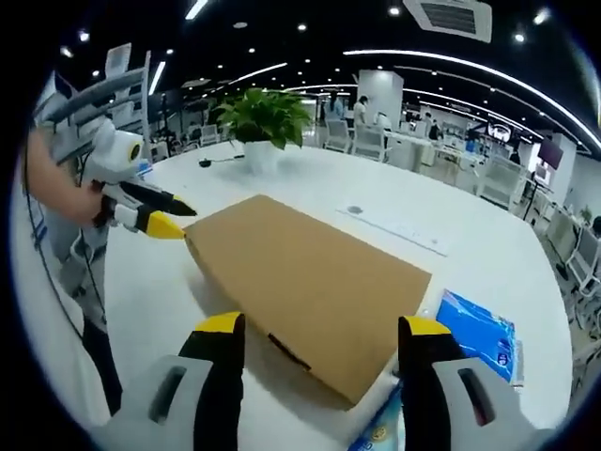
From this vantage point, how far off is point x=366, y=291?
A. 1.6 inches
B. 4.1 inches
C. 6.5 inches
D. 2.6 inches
C. 6.5 inches
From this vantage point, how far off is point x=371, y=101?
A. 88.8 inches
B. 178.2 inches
B. 178.2 inches
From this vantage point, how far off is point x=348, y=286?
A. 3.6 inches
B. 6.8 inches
B. 6.8 inches
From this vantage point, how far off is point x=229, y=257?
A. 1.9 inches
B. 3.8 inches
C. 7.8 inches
C. 7.8 inches
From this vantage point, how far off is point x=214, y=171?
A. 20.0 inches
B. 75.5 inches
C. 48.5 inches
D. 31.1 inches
D. 31.1 inches
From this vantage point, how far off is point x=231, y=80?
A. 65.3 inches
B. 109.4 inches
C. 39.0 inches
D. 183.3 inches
D. 183.3 inches
